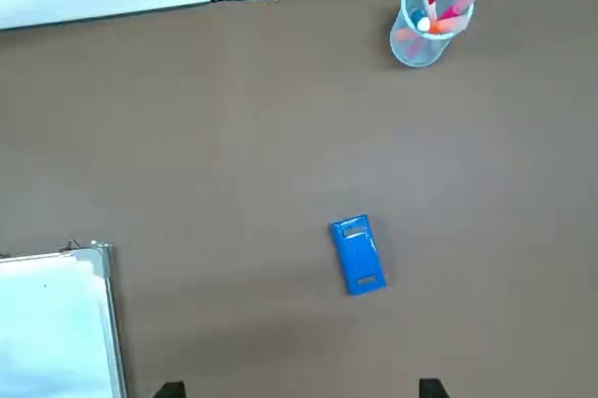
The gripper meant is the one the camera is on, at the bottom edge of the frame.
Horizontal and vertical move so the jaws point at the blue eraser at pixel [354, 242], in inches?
right 1.8, then up 0.4

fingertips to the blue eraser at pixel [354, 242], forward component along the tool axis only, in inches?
16.1

